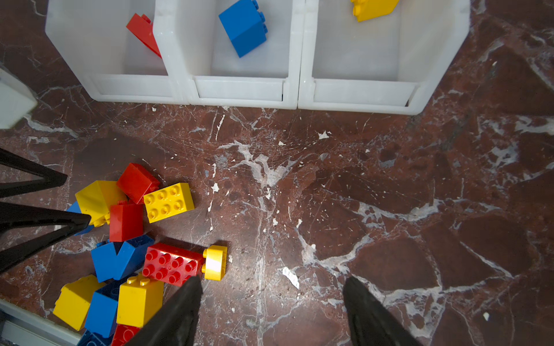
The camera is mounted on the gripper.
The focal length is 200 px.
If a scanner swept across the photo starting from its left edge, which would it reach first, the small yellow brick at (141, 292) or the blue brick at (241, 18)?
the small yellow brick
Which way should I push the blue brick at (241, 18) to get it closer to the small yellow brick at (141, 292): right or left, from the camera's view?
left
